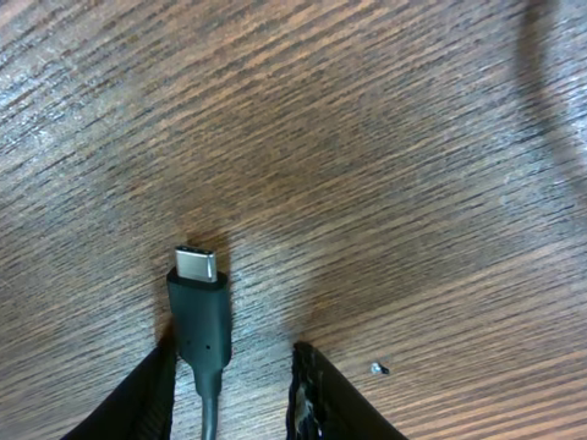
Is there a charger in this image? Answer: Yep.
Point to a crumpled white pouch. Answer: I don't see a crumpled white pouch.
